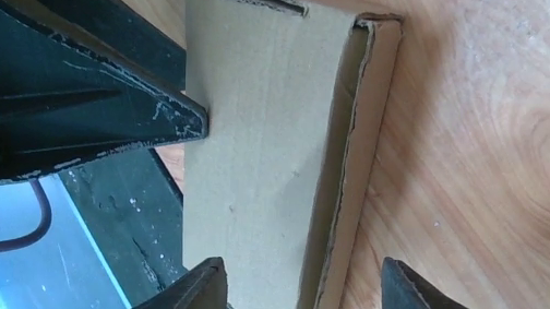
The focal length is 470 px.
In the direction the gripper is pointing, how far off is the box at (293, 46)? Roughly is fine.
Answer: 2 inches
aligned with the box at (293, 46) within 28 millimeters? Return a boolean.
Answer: false
